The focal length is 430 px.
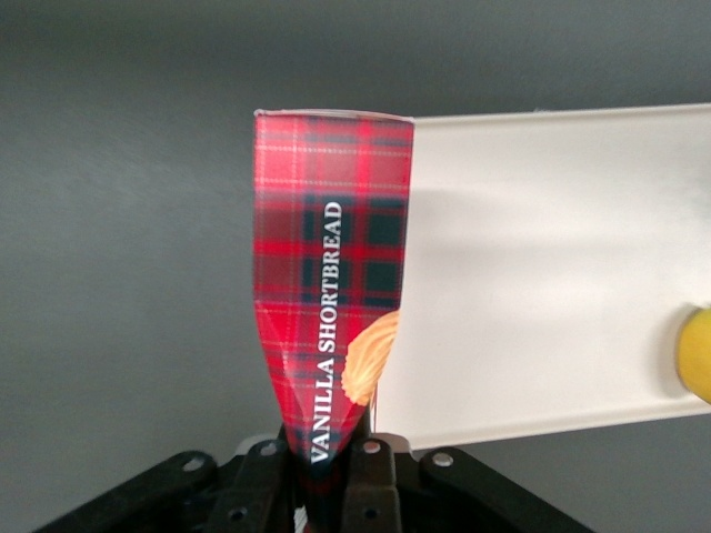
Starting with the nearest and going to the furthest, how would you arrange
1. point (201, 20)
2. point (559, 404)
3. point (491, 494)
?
1. point (491, 494)
2. point (201, 20)
3. point (559, 404)

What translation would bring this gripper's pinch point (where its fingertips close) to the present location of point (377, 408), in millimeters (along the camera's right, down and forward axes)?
(28, 63, 202)

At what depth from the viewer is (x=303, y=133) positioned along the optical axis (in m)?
0.107

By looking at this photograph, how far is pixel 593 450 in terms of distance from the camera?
1.307ft

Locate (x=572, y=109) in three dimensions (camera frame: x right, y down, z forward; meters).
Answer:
(0.170, -0.130, 0.340)

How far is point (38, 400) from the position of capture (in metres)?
0.334

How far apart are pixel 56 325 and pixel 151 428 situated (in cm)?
10.8

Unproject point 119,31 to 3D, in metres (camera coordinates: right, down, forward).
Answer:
(-0.166, -0.168, 0.298)

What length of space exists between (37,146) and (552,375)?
1.458 feet

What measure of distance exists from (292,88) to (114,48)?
0.409 feet

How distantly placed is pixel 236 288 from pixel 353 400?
241 millimetres

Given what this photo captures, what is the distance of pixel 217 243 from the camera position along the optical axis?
0.329m

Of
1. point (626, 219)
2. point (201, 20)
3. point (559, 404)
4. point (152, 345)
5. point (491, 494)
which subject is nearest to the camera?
point (491, 494)

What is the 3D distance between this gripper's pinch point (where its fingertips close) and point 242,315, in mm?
195

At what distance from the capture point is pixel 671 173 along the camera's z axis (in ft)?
1.175

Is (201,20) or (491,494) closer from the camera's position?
(491,494)

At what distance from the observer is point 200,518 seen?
0.105m

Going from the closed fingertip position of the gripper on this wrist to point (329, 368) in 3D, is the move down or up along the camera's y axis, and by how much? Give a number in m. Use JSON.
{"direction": "up", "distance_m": 0.027}

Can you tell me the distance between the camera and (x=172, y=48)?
30.3 centimetres

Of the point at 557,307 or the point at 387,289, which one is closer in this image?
the point at 387,289

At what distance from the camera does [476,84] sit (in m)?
0.330

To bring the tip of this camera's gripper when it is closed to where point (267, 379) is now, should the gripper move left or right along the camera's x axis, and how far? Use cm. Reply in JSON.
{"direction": "left", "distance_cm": 6.3}

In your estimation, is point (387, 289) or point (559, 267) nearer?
point (387, 289)

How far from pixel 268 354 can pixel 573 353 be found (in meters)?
0.340

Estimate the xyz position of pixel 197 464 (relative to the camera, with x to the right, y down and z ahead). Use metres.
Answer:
(-0.041, 0.048, 0.108)

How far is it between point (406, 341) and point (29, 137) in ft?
1.038

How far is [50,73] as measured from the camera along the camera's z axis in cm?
29.7
